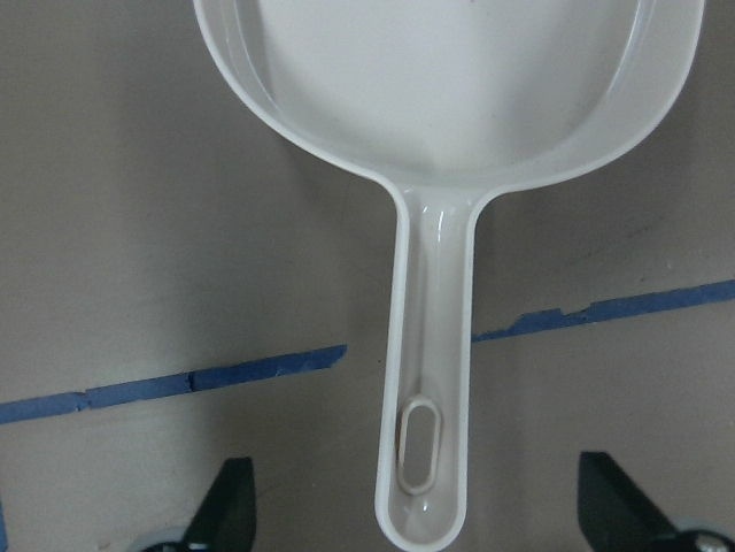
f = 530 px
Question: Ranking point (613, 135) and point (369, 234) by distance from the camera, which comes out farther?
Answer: point (369, 234)

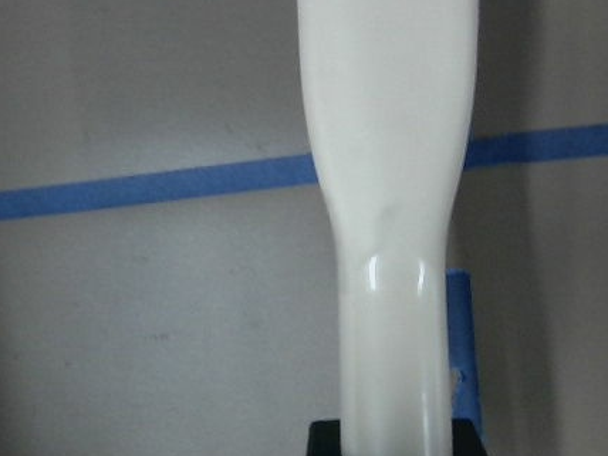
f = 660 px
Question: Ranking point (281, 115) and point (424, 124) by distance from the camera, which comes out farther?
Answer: point (281, 115)

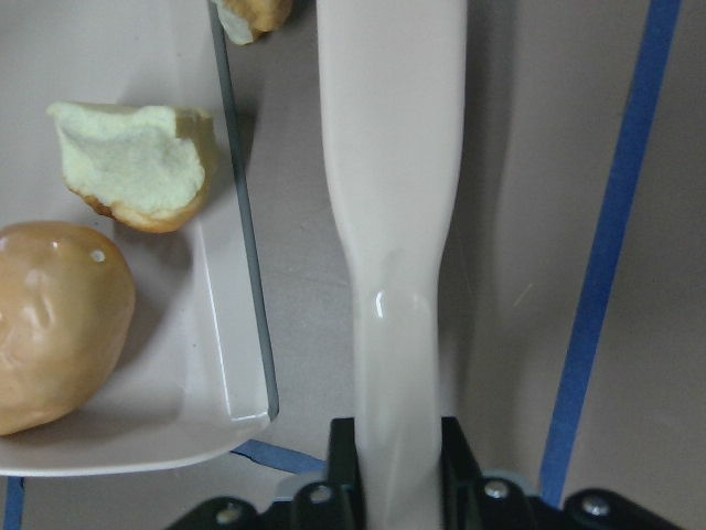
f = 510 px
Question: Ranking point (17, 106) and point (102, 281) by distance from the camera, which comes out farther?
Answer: point (17, 106)

